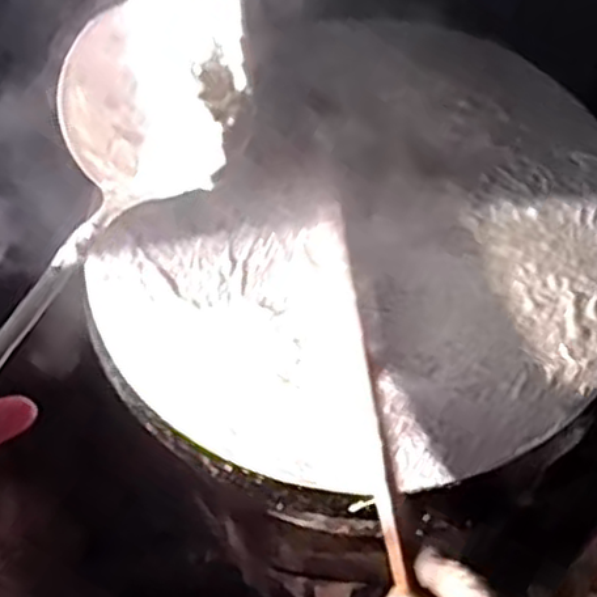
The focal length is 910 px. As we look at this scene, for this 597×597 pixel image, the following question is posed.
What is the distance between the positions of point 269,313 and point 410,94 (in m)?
0.220

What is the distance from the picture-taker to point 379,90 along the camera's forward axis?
71.1 centimetres

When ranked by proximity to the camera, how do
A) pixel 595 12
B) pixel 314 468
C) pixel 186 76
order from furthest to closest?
pixel 595 12 > pixel 314 468 > pixel 186 76

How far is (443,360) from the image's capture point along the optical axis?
59.2 centimetres

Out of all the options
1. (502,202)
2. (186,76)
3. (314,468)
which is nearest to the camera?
(186,76)

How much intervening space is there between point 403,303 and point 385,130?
150 millimetres

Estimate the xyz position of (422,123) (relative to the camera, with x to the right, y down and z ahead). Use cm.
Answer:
(9.4, -13.2, 69.2)

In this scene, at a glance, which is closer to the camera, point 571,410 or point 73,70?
point 73,70

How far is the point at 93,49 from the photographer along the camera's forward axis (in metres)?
0.490

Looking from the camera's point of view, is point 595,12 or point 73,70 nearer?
point 73,70

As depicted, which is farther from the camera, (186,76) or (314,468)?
(314,468)

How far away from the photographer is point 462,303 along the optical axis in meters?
0.611

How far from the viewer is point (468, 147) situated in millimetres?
678

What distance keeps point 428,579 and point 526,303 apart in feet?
0.696

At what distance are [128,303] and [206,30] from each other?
0.796 ft

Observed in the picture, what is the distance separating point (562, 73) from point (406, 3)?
0.916 ft

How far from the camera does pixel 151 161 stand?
0.484 meters

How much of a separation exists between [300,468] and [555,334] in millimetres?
194

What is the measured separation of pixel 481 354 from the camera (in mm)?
594

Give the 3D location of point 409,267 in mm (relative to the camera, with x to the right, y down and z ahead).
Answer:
(76, -21, 621)

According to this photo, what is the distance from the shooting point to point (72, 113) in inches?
19.11

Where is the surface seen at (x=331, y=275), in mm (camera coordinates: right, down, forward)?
(23, -15, 620)

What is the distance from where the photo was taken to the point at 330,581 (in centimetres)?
82.6
